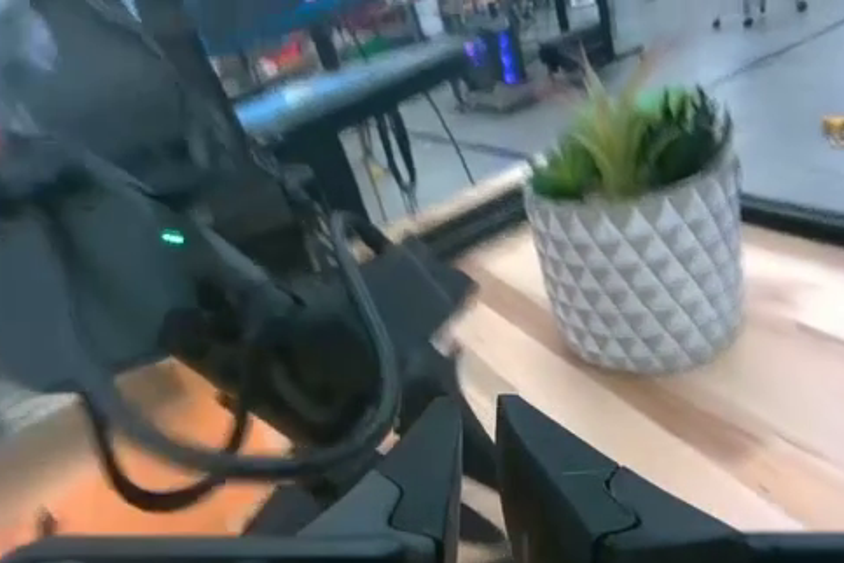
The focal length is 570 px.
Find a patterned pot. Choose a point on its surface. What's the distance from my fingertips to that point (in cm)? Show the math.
Where the fingertips would meet: at (478, 413), depth ≈ 10.9 cm
Patterned pot: at (640, 254), depth ≈ 33.7 cm
Ahead = object depth - fingertip depth = 33.7 - 10.9 = 22.8 cm
Right of the fingertips ≈ 11.9 cm
Down from the fingertips ≈ -5.6 cm
Total distance = sqrt(ahead^2 + right^2 + down^2) = sqrt(22.8^2 + 11.9^2 + (-5.6)^2) = 26.3 cm
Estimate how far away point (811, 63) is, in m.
3.36
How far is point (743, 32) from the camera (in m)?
4.42
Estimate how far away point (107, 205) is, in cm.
17.1
